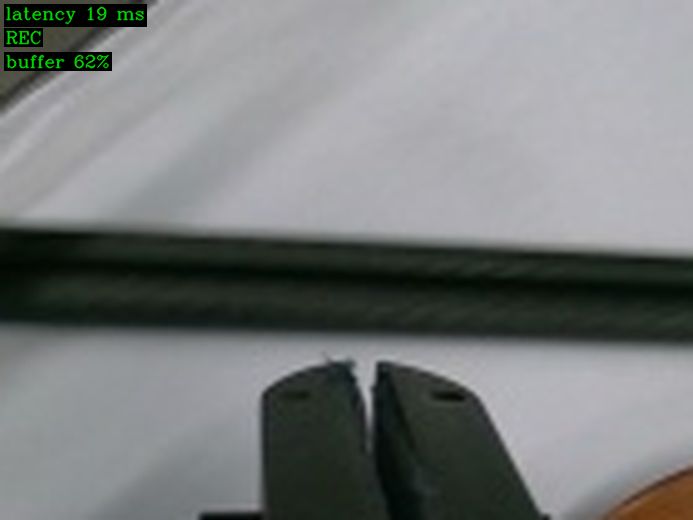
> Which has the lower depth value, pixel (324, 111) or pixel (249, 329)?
pixel (249, 329)
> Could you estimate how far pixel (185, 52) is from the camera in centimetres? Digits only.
16.8
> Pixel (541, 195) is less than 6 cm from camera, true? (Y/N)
N.
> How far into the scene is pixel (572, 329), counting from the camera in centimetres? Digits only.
14.8
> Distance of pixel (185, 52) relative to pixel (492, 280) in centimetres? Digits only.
6.0
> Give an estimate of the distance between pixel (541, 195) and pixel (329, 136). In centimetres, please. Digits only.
3.2
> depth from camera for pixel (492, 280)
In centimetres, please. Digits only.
14.9
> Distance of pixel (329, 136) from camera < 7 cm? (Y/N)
N.
